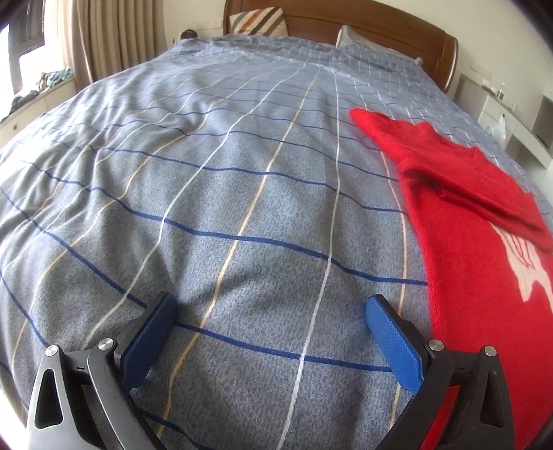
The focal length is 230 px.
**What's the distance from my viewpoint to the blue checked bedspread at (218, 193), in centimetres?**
Around 13.3 cm.

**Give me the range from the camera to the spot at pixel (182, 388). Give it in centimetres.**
Maybe 6.2 cm.

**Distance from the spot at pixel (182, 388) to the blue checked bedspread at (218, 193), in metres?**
Roughly 0.106 m.

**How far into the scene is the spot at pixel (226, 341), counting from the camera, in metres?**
Close to 0.078 m.

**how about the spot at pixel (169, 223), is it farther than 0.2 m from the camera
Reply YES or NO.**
NO

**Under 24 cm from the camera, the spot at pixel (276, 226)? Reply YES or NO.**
YES

